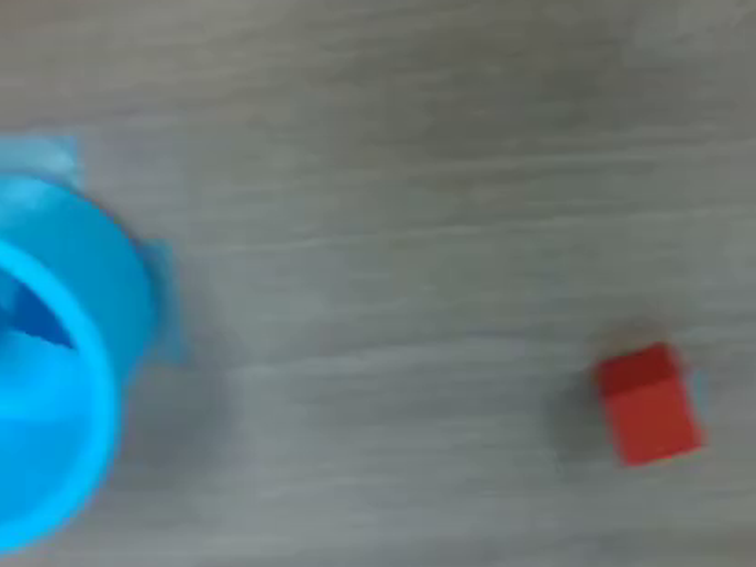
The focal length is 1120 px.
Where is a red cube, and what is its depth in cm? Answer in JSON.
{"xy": [646, 395], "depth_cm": 33.8}
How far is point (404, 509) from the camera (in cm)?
38.4
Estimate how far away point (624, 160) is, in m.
0.343
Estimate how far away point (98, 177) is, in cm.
35.0
